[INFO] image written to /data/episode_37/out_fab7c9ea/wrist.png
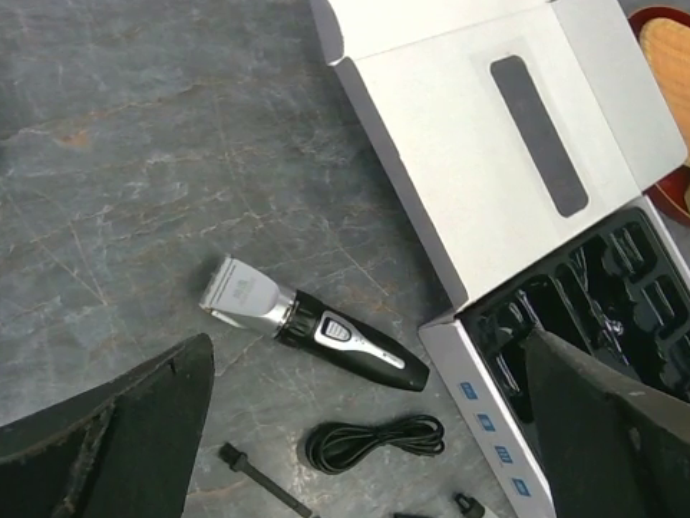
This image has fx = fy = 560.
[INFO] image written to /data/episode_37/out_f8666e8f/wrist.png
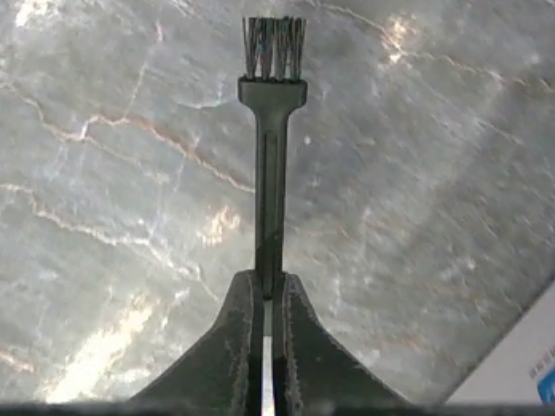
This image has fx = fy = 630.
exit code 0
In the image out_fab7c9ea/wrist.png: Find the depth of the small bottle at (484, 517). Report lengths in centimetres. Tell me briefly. 43.2 cm.
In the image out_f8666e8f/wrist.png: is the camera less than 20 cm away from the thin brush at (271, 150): Yes
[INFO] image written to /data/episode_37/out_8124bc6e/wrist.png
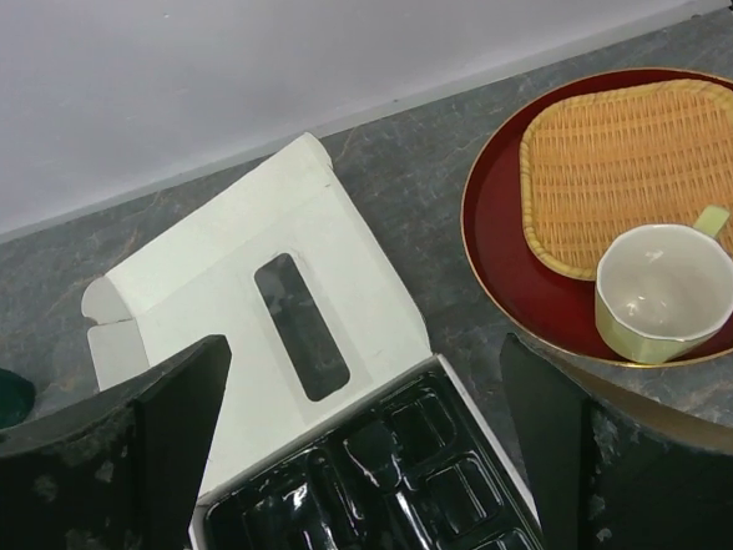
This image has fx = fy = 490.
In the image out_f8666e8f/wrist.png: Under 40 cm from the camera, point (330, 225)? Yes
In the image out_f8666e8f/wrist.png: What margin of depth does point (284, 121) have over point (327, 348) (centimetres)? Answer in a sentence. Point (284, 121) sits 3.4 cm further back.
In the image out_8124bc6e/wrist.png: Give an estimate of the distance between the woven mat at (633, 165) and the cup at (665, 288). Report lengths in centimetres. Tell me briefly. Around 18.8 cm.
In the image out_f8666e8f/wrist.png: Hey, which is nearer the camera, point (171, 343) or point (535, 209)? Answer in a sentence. Point (535, 209) is nearer the lens.
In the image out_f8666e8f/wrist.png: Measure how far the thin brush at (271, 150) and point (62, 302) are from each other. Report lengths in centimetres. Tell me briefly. Close to 8.7 cm.
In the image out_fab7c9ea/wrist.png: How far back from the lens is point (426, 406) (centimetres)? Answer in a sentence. Its depth is about 45.7 cm.
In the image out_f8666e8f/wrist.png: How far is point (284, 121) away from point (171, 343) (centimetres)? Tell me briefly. Around 8.9 cm, point to point.
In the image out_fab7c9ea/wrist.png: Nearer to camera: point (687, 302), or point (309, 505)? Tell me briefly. Closer: point (309, 505)
